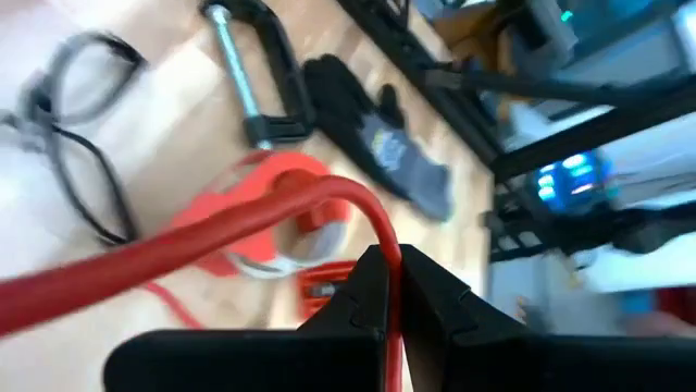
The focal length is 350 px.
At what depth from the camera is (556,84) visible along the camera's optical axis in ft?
1.521

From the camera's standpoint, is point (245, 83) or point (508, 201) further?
point (508, 201)

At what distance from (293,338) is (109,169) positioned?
0.799 feet

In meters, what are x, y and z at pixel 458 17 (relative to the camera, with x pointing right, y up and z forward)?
(0.361, 0.612, 1.180)

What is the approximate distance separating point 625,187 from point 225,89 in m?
3.285

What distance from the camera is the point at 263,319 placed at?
0.263 metres

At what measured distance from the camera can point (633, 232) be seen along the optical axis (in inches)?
23.94

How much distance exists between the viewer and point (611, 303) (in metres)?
3.301

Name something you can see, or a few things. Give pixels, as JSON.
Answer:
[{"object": "red cord", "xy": [383, 233]}]

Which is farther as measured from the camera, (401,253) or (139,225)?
(139,225)

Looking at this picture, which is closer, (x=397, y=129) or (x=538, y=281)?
(x=397, y=129)

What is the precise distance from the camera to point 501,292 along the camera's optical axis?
1994 mm

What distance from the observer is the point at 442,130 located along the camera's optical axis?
21.11 inches

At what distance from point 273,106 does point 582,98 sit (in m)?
0.402

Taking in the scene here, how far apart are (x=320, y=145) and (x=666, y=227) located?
24.63 inches

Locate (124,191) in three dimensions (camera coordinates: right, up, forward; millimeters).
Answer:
(-148, 5, 227)

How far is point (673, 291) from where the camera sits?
2.944m

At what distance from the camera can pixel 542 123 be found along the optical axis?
967 millimetres
